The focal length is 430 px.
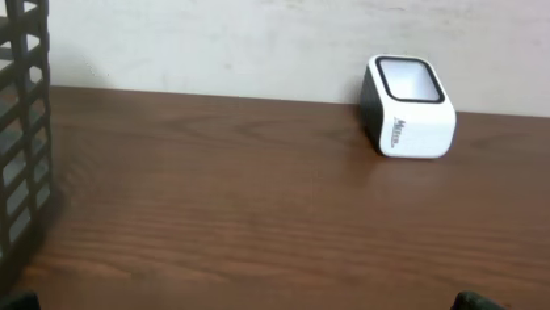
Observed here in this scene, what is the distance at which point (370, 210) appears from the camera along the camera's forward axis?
0.421m

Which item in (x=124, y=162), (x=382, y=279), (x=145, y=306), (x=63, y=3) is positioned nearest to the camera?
(x=145, y=306)

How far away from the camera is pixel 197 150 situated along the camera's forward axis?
478 mm

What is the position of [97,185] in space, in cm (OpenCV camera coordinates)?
(-17.1, 3.0, 39.9)

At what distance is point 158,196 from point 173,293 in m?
0.119

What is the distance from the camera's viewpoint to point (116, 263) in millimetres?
319

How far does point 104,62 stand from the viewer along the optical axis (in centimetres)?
58.3

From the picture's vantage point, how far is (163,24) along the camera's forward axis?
56.3 centimetres

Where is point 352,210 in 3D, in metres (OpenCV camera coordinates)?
(0.074, 0.054, 0.417)

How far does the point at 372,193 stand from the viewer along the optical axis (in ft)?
1.464

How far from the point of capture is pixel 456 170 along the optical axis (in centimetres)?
50.8

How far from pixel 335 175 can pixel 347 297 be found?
6.66 inches

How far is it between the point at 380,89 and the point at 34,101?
370mm

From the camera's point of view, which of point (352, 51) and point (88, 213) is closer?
point (88, 213)

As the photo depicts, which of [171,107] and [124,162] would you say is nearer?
[124,162]

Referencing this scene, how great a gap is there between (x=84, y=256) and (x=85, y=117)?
0.249 meters

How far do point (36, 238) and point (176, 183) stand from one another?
0.450 feet

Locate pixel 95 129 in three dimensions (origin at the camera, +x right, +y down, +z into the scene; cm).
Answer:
(-21.4, -3.0, 49.2)

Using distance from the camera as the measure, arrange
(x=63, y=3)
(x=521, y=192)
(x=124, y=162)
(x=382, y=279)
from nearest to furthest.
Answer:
(x=382, y=279) → (x=124, y=162) → (x=521, y=192) → (x=63, y=3)

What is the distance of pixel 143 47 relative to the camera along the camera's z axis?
1.890ft

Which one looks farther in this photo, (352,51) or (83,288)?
(352,51)

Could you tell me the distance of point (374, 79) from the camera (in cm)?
52.7

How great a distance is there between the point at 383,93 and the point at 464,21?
191 mm
